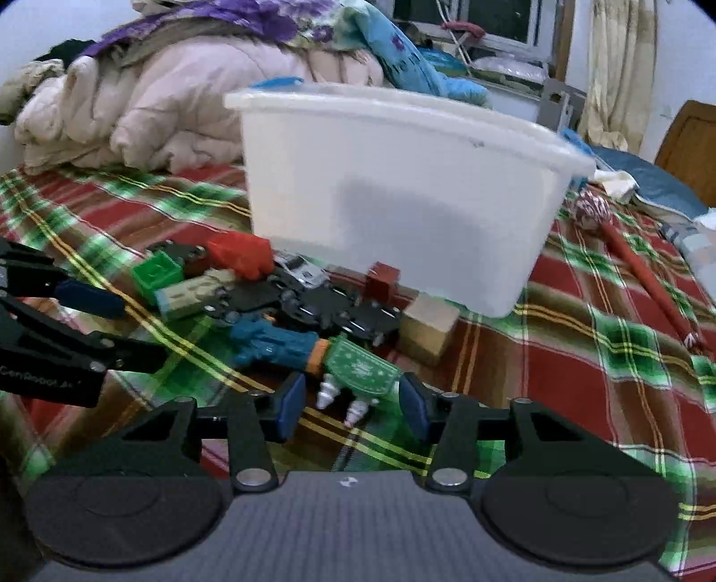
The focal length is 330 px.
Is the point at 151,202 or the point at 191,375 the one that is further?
the point at 151,202

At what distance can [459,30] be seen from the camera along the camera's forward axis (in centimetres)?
170.1

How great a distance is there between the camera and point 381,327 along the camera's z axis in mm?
197

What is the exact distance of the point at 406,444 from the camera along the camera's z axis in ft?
0.514

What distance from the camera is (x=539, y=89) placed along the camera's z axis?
1.536 meters

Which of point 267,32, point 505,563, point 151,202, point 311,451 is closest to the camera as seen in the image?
point 505,563

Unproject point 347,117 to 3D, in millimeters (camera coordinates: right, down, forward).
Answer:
(-4, -122, 199)

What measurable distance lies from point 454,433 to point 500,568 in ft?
0.137

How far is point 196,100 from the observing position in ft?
1.290

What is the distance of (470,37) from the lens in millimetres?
1737

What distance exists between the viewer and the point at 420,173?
20.4 cm

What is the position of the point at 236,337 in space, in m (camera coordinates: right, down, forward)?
(-0.068, 0.022, 0.187)

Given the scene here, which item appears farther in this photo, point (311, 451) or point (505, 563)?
point (311, 451)

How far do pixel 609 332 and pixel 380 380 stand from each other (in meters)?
0.239

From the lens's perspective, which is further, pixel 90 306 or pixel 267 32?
pixel 267 32

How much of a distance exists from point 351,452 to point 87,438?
15.2 cm

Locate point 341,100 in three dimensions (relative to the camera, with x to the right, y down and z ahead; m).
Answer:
(-0.008, -0.129, 0.189)

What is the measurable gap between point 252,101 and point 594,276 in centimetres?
39.1

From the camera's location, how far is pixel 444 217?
216 millimetres

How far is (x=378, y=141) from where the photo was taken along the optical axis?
7.96 inches

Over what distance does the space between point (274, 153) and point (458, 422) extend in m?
0.239

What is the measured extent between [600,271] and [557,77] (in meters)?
1.957

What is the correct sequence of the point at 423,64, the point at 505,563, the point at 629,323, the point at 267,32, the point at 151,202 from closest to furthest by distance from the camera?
the point at 505,563, the point at 629,323, the point at 151,202, the point at 267,32, the point at 423,64
